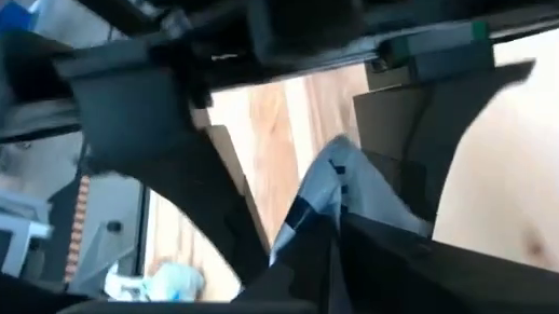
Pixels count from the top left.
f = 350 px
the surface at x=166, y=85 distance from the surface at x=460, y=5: 71 mm.
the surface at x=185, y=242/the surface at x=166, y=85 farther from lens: The surface at x=185, y=242.
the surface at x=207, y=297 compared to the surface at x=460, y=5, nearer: The surface at x=460, y=5.
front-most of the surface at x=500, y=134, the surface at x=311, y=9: The surface at x=311, y=9.
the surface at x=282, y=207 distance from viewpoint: 273 mm.
